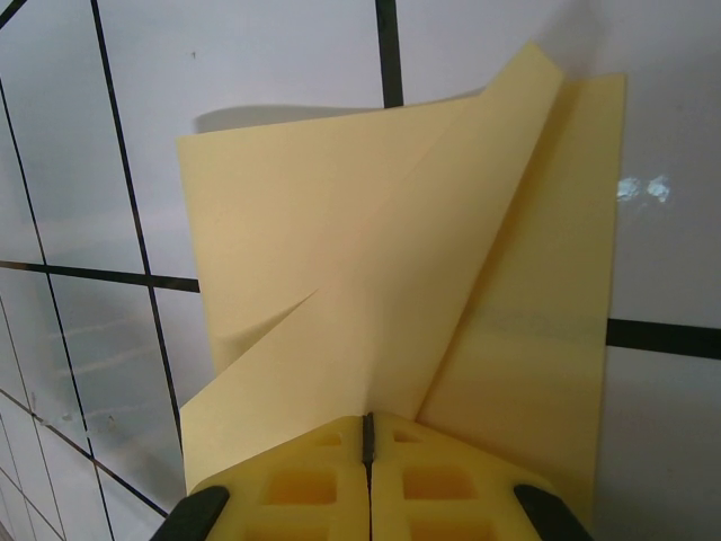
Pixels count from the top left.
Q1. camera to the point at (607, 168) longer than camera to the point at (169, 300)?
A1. Nope.

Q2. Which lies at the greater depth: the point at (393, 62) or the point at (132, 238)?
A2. The point at (132, 238).

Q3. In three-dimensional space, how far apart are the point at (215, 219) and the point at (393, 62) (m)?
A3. 0.060 m.

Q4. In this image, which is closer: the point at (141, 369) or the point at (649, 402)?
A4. The point at (649, 402).

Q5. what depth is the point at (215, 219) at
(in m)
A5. 0.110 m.

